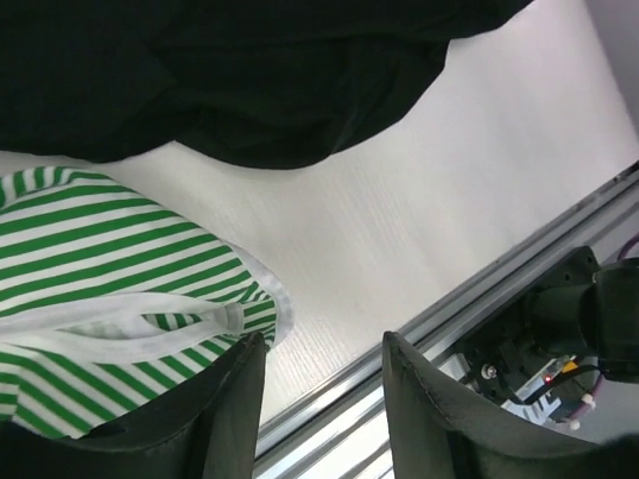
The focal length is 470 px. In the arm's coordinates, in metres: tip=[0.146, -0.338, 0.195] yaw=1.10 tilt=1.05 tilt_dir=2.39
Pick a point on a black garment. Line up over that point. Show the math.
Black garment: at (266, 83)
Going straight down, the gripper lands at: (207, 343)
Error right in the image: about 0.027 m
Error up in the image: about 0.176 m
Image right, in the arm's axes = (cos(yaw), sin(yaw)) = (cos(1.10), sin(1.10)) = (0.454, 0.891)
Image up, in the arm's axes = (-sin(yaw), cos(yaw)) = (-0.891, 0.454)
Move = error right * image right + error up * image up = 0.027 * (0.454, 0.891) + 0.176 * (-0.891, 0.454) = (-0.145, 0.104) m
New position = tip + move = (0.146, -0.338) + (-0.145, 0.104) = (0.001, -0.234) m
Length of the move = sqrt((-0.145)^2 + 0.104^2) = 0.178 m
Lined up before moving (within 0.02 m)? 0.178 >= 0.02, so no
